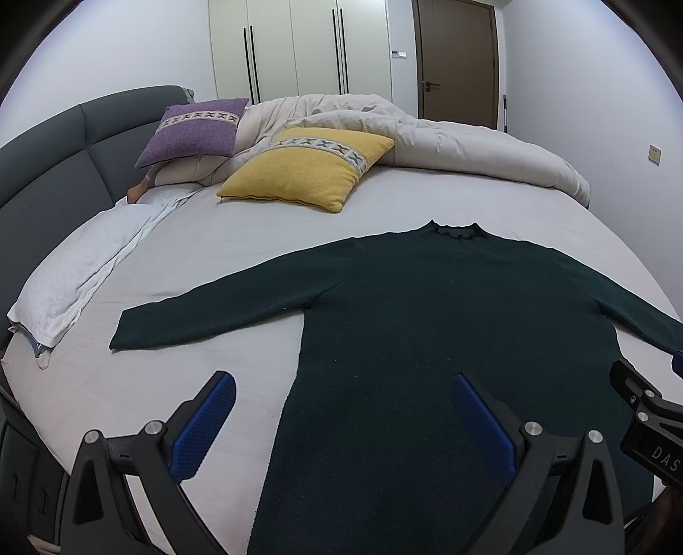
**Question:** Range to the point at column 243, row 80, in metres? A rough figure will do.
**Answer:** 1.61 m.

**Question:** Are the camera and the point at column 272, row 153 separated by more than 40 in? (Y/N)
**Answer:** N.

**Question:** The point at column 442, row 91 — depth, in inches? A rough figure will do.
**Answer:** 70 in.

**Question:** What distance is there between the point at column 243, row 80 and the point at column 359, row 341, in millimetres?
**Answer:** 2518 mm.

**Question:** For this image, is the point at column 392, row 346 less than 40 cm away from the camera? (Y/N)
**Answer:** Y.

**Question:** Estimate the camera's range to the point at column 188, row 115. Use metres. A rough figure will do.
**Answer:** 0.69 m.

